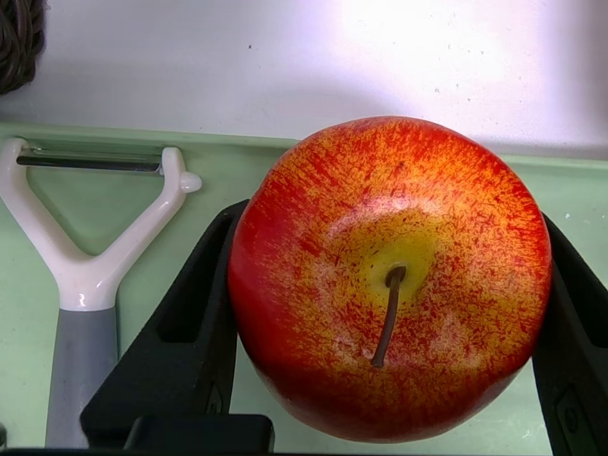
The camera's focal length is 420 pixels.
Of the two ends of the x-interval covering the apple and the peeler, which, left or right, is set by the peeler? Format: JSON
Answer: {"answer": "left"}
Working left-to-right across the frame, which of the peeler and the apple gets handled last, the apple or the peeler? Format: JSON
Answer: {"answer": "the apple"}
